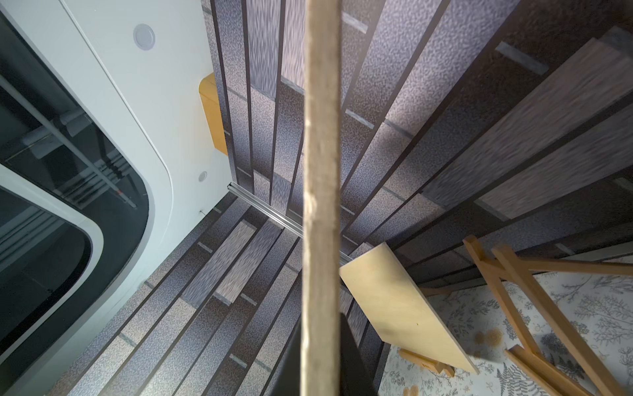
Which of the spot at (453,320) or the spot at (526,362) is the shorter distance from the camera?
spot at (526,362)
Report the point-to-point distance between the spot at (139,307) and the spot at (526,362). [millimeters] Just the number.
1054
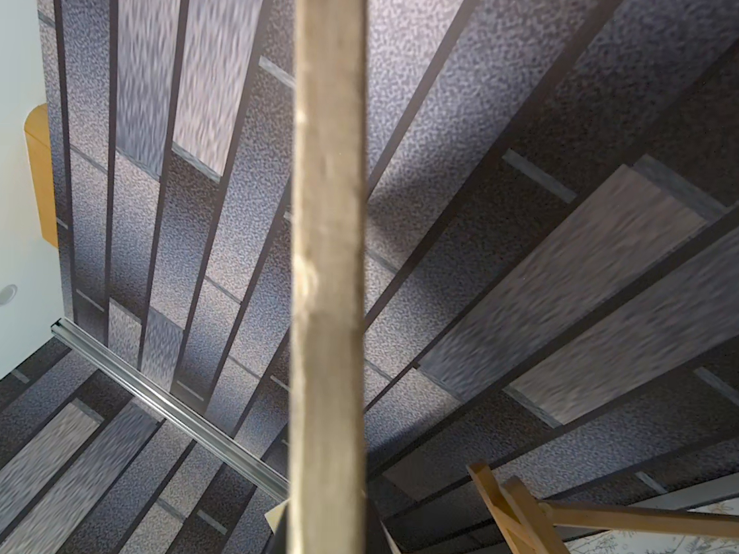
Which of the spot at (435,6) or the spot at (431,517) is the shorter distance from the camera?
spot at (435,6)
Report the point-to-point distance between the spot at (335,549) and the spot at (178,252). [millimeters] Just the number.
682
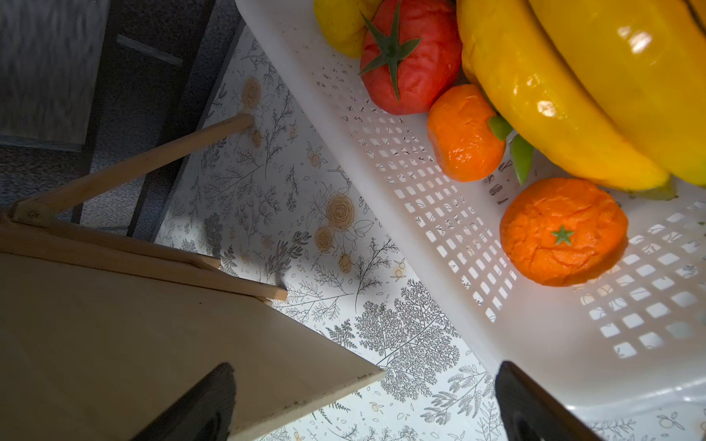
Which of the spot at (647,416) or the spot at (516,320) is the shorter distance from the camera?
spot at (516,320)
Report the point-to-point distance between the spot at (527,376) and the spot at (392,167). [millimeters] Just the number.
122
